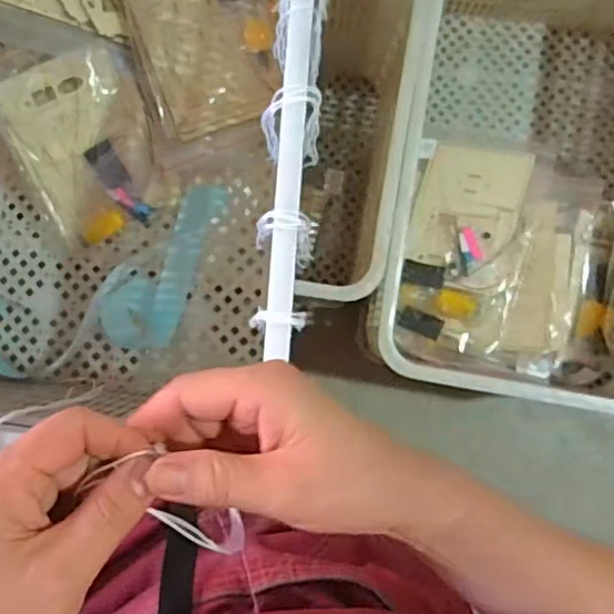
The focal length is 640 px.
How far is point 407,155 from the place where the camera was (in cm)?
78.6

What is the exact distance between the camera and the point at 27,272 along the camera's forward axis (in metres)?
0.753

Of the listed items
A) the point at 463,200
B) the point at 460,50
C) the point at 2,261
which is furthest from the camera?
the point at 460,50

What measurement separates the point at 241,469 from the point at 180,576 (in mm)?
183

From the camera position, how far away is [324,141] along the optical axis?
1080 mm

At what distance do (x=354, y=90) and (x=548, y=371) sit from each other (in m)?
0.540

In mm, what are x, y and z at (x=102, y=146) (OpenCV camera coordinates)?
(-235, -182, 687)

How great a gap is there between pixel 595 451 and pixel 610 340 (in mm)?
231

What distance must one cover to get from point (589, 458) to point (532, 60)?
637 mm

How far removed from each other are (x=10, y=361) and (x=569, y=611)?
2.107 feet

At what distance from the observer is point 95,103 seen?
675mm

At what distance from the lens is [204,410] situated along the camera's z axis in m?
0.300

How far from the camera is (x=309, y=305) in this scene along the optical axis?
106.2 centimetres

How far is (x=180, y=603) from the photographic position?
40.9 centimetres

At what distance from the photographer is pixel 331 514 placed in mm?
294

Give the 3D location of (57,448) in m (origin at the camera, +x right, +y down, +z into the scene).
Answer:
(-0.114, 0.063, 0.274)

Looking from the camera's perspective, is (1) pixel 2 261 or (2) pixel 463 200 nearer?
(1) pixel 2 261

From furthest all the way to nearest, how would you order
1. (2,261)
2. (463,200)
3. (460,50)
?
1. (460,50)
2. (463,200)
3. (2,261)

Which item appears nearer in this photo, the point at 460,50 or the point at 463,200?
the point at 463,200

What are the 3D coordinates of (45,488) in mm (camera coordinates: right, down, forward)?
(-117, 79, 268)

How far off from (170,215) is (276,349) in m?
0.366

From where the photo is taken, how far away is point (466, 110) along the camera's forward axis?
109.6 cm
